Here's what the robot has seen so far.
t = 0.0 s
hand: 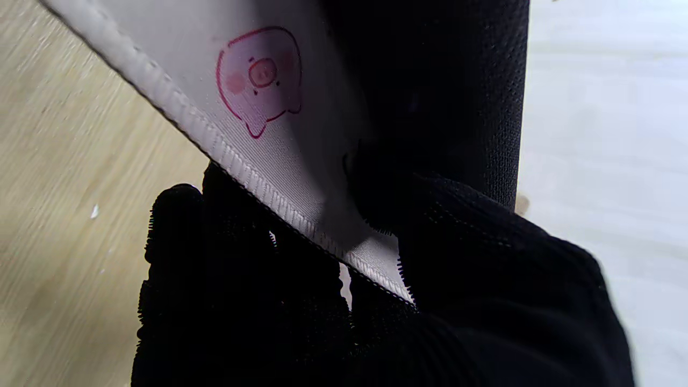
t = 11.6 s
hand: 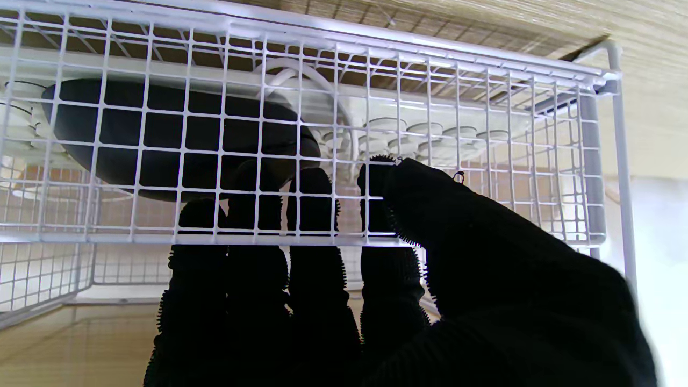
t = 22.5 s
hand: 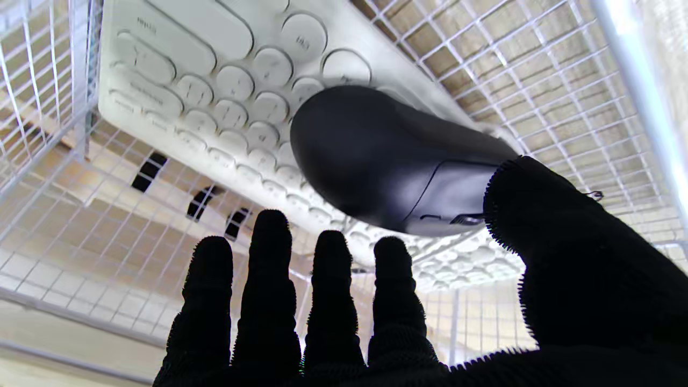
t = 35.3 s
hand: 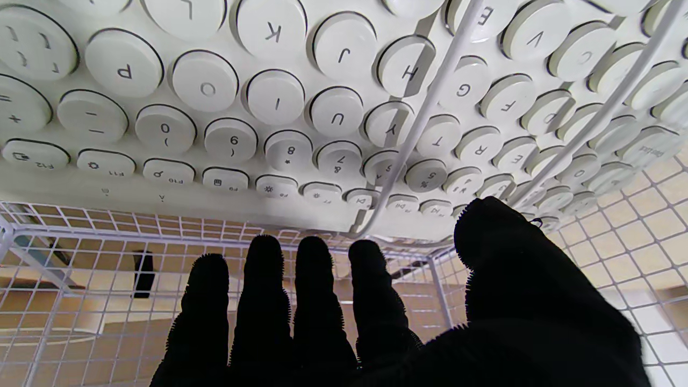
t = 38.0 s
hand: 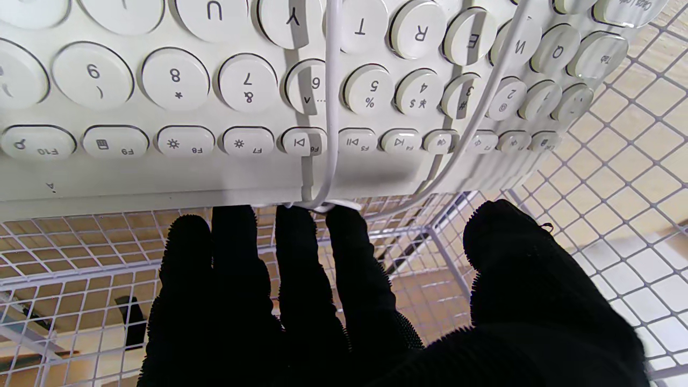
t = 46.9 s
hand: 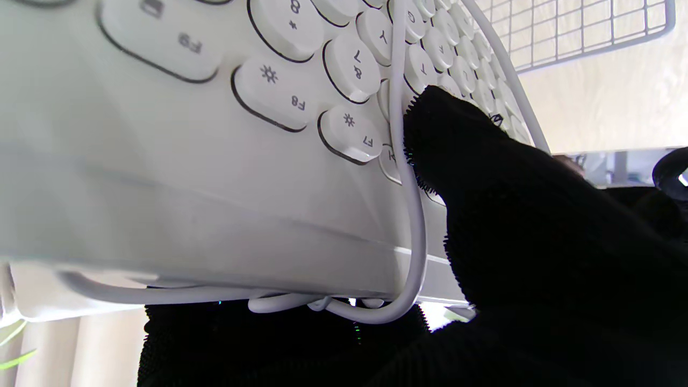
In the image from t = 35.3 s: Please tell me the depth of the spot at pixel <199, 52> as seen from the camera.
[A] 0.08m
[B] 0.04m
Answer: A
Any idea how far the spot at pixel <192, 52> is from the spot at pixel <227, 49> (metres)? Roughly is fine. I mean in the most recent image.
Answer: 0.01m
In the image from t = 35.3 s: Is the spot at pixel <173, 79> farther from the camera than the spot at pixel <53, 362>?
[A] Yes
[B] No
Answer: B
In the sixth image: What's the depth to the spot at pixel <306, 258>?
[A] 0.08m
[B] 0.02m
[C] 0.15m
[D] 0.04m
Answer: A
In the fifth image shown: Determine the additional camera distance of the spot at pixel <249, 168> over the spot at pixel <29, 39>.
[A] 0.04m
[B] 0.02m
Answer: A
